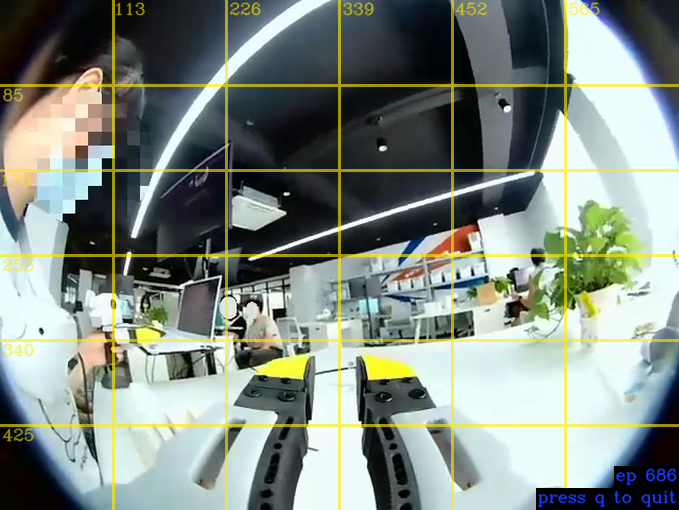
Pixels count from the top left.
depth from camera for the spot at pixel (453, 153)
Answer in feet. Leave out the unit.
9.0

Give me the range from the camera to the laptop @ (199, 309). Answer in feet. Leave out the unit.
2.4

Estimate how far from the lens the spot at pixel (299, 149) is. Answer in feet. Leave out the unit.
8.6

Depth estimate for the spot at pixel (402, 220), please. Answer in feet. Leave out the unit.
14.8

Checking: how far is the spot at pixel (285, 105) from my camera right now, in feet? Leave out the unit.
6.5

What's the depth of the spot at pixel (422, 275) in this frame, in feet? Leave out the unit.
15.5

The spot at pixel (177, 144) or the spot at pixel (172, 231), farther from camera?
spot at pixel (177, 144)

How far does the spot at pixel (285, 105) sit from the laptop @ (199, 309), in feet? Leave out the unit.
7.2

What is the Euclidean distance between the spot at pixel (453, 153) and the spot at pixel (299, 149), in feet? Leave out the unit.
7.2

